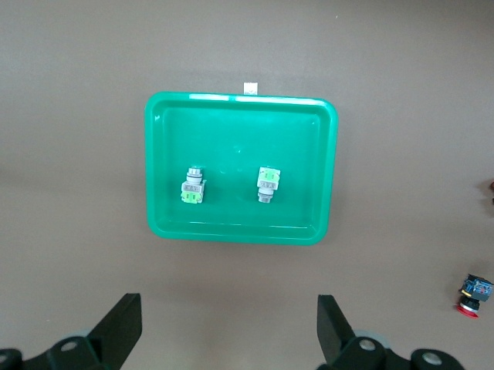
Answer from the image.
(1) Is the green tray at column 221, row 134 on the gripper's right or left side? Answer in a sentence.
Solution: In this image, the green tray at column 221, row 134 sits on the gripper's left.
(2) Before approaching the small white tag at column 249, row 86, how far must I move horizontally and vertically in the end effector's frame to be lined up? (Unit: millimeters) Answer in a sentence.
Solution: To line the gripper up with the small white tag at column 249, row 86 in its own frame, it should move 10 millimeters to the right and 210 millimeters up.
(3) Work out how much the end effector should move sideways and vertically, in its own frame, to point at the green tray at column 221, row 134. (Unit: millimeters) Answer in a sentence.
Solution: The alignment correction needed for the green tray at column 221, row 134 in the end effector's frame is 41 millimeters to the left and 127 millimeters up.
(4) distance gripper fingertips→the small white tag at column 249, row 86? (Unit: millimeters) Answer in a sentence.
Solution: The gap between the jaw tips and the small white tag at column 249, row 86 is about 439 millimeters.
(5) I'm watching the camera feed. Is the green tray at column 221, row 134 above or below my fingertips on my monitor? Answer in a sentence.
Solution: The green tray at column 221, row 134 appears above the fingertips in the image.
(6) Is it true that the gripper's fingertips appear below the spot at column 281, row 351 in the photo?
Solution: No.
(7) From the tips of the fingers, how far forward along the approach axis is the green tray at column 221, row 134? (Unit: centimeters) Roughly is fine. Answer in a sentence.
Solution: Ignoring sideways offset, the green tray at column 221, row 134 is ahead of the fingertips along the gripper's axis by 40 centimeters.
